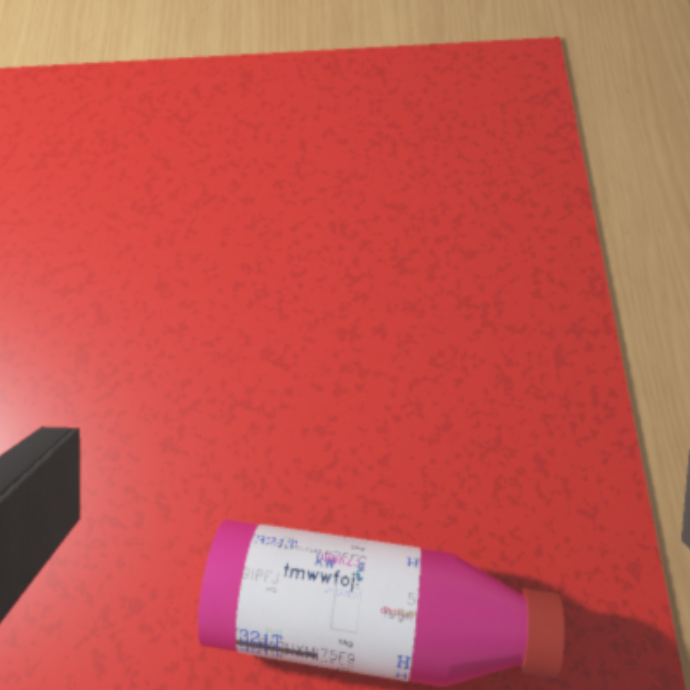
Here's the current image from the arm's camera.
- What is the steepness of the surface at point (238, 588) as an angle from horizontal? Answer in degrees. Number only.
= 5
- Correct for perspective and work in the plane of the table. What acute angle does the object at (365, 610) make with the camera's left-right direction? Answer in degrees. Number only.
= 8
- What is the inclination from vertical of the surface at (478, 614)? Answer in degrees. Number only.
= 66
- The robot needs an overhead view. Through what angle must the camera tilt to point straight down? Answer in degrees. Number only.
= 20
